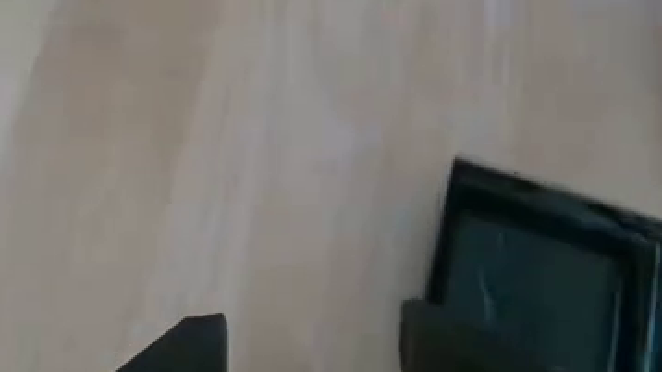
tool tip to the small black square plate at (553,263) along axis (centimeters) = 5
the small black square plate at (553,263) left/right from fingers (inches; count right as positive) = 3
